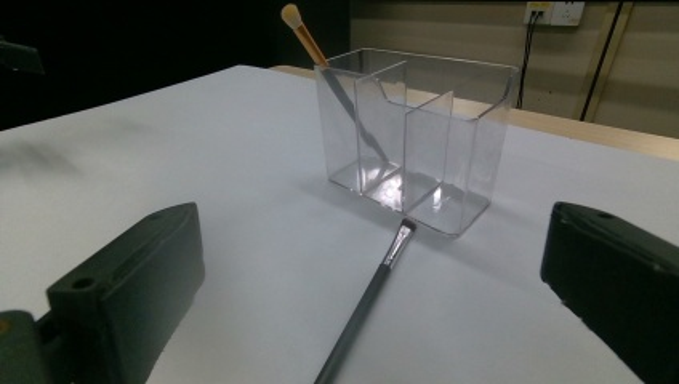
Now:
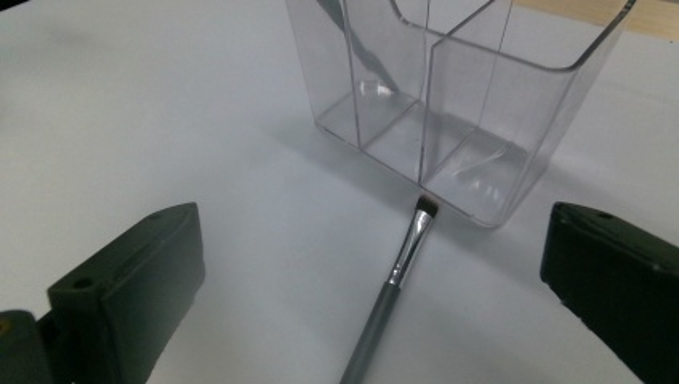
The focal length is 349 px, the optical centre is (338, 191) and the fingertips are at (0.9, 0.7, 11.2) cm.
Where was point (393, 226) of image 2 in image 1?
[383, 238]
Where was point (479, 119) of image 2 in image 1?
[443, 176]
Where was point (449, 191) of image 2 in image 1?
[423, 216]
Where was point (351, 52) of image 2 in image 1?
[358, 134]
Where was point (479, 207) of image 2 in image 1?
[445, 225]
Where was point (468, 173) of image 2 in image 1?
[435, 206]
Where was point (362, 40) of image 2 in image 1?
[364, 124]
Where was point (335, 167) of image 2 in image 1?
[341, 207]
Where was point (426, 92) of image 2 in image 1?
[404, 150]
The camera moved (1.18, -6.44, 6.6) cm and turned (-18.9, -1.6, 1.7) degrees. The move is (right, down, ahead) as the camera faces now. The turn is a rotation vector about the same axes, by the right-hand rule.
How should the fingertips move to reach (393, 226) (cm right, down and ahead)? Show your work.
In image 1: (383, 238)
Lens distortion: small
Corrected for the turn = (383, 238) rotated by (18.9, 1.6, -1.7) degrees = (393, 120)
Parallax in y = 120 - 226 = -106 px
Pixels from centre = 120 - 191 = -71 px
Depth = (focal length · move down - pixels from centre · move ahead) / parallax = (349 · (-6.44) - (-71) · 6.6) / (-106) = (-2247.56 - (-468.6)) / (-106) = -1778.96 / (-106) = 16.8 cm
Right of the camera = (x - centre x) · depth / focal length = (393 - 338) · 16.8 / 349 = 2.6 cm
Down from the camera = (y - centre y) · depth / focal length = (226 - 191) · 16.8 / 349 = 1.7 cm
Offset = (right, down, depth) - fingertips = (2.6, 1.7, 16.8) - (0.9, 0.7, 11.2) = (1.7, 1.0, 5.6) cm
Is that point where the fingertips would close? no
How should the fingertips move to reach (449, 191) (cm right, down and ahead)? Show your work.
In image 1: (423, 216)
Lens distortion: small
Corrected for the turn = (423, 216) rotated by (18.9, 1.6, -1.7) degrees = (435, 96)
Parallax in y = 96 - 191 = -95 px
Pixels from centre = 96 - 191 = -95 px
Depth = (focal length · move down - pixels from centre · move ahead) / parallax = (349 · (-6.44) - (-95) · 6.6) / (-95) = (-2247.56 - (-627)) / (-95) = -1620.56 / (-95) = 17.1 cm
Right of the camera = (x - centre x) · depth / focal length = (449 - 338) · 17.1 / 349 = 5.4 cm
Down from the camera = (y - centre y) · depth / focal length = (191 - 191) · 17.1 / 349 = 0.0 cm
Offset = (right, down, depth) - fingertips = (5.4, 0.0, 17.1) - (0.9, 0.7, 11.2) = (4.5, -0.7, 5.9) cm
Is that point where the fingertips would close? no
